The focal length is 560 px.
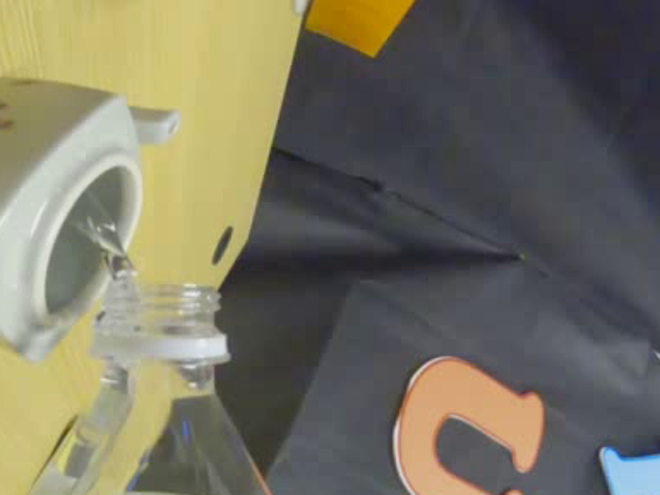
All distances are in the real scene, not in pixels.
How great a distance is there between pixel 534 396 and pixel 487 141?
516mm

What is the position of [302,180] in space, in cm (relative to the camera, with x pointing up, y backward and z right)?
(14.8, -107.4, -4.8)

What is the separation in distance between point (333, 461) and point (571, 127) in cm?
79.6

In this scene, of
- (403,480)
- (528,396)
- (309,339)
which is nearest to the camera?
(403,480)

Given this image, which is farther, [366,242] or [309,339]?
[366,242]

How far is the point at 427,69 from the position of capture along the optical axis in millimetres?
924

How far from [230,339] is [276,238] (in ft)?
0.862

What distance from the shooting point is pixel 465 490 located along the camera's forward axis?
76.5 cm

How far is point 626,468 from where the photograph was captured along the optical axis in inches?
38.75

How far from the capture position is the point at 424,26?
3.121 ft

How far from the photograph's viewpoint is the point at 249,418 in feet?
2.308

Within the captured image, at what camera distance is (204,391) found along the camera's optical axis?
0.120 m

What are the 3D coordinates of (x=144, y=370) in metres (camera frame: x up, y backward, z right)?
(-0.031, -0.116, -0.042)

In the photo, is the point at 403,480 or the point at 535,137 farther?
the point at 535,137

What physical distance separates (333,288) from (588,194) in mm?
514

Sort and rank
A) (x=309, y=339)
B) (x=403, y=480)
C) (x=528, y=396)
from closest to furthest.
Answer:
(x=403, y=480) < (x=309, y=339) < (x=528, y=396)

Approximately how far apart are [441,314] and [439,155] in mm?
321

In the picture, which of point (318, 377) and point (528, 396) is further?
point (528, 396)

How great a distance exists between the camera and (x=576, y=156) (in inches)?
36.53

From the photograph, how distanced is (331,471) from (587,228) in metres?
0.712

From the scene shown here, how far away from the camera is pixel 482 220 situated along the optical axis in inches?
43.10

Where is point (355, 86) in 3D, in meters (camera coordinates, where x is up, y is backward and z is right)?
(0.313, -0.912, 0.060)

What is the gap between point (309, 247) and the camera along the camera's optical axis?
989 millimetres
